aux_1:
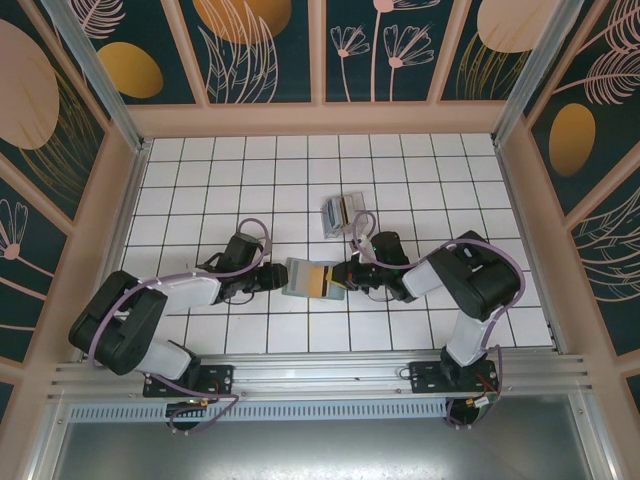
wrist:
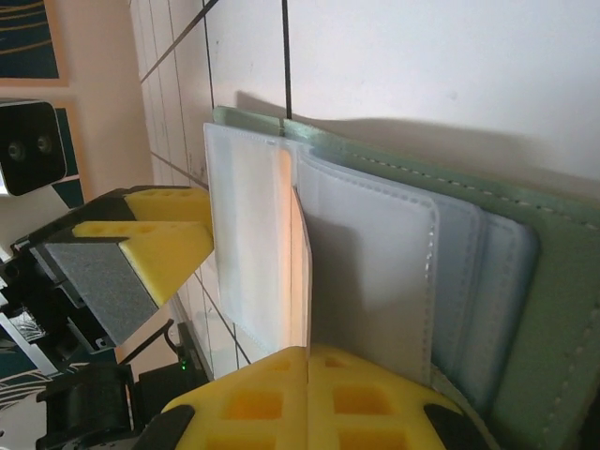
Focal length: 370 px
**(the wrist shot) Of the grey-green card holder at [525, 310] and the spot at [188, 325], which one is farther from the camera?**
The spot at [188, 325]

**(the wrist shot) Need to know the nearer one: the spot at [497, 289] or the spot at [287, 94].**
The spot at [497, 289]

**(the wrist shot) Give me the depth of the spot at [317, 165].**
3.8 inches

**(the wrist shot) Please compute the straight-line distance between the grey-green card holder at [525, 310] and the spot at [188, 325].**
18.7 inches

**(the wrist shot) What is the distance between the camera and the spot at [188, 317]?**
18.4 inches

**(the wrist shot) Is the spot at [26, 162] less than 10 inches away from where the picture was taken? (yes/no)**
Yes

